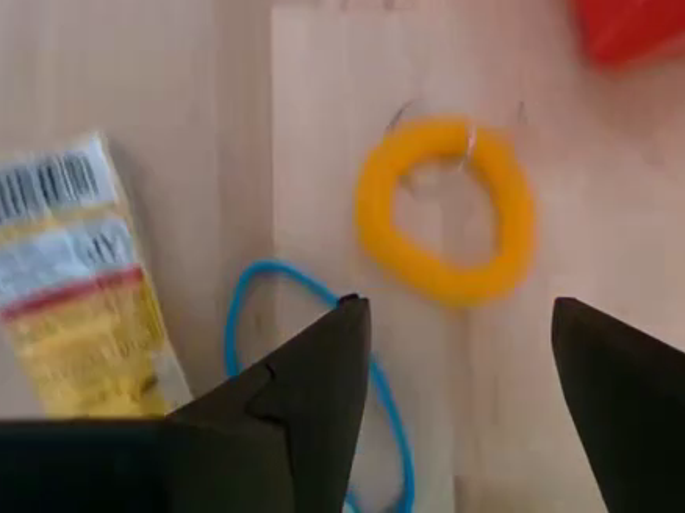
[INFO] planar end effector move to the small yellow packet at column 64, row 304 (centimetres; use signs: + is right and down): (-8.4, -0.7)
